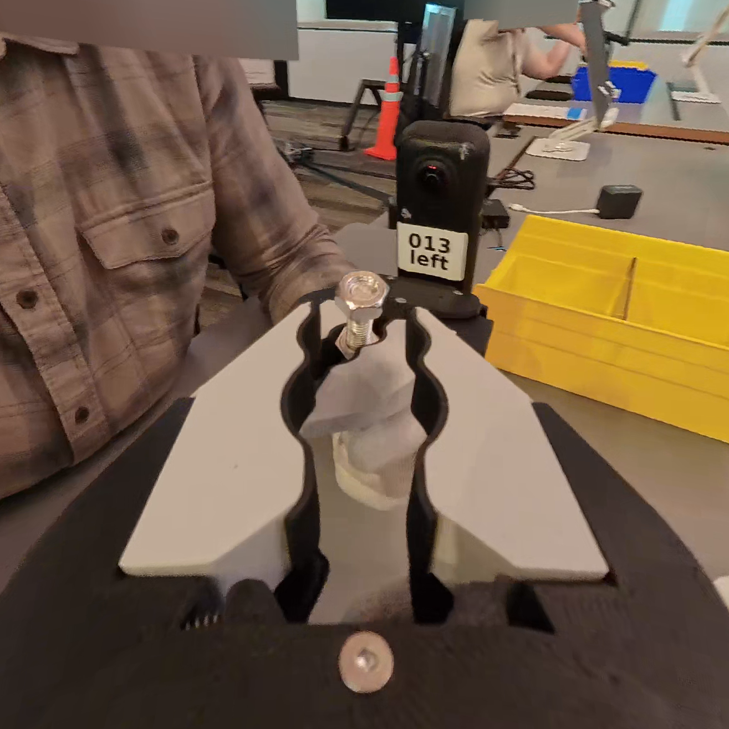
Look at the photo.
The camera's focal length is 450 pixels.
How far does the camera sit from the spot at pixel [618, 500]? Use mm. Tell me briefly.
The z-distance from the camera to the spot at pixel [618, 500] is 74 mm.

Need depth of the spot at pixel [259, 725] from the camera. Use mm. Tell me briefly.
The spot at pixel [259, 725] appears at a camera distance of 46 mm.

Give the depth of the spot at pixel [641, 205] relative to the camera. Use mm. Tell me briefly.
Looking through the camera, the spot at pixel [641, 205] is about 1013 mm away.

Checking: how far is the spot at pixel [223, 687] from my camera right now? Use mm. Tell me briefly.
The spot at pixel [223, 687] is at a depth of 48 mm.

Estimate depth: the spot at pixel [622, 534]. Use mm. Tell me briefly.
The estimated depth of the spot at pixel [622, 534] from the camera is 68 mm.

